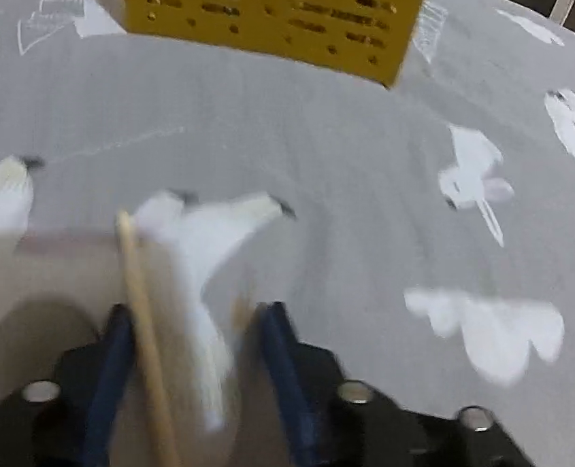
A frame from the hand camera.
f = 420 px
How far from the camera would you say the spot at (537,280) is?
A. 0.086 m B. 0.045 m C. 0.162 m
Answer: C
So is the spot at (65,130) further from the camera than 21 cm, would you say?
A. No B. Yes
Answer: A
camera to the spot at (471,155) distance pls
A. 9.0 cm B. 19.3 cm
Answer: B
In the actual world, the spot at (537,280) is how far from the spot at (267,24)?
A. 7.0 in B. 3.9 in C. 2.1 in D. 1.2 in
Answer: A
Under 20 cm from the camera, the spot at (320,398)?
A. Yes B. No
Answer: A
